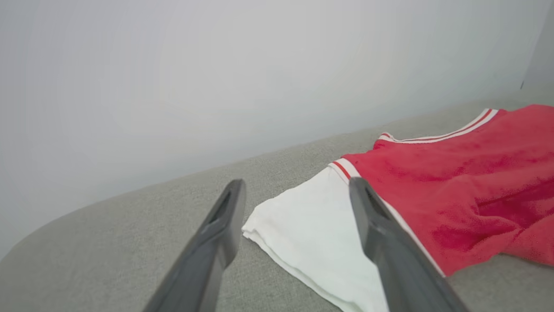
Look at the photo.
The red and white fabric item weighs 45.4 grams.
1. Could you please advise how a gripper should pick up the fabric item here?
Pinch a raised fold or an edge gently and lift slowly so that the fabric doesn't snag or slip.
2. Give an estimate of the distance between the surface at (19, 122) and the surface at (273, 249). (Unit: inches) Just the number.
15.9
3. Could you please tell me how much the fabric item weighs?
45.4 grams.
4. In three-dimensional space, how far apart are the surface at (461, 61) and the pale wall near (225, 59) (inches)? Just the number.
18.3
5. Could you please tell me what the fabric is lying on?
The flat grey surface.
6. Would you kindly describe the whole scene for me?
A red and white piece of fabric with striped trim lies loosely on a grey surface, towards the right side of the view. Two dark gripper fingers reach in from the bottom edge. Behind the surface is a plain, pale background.
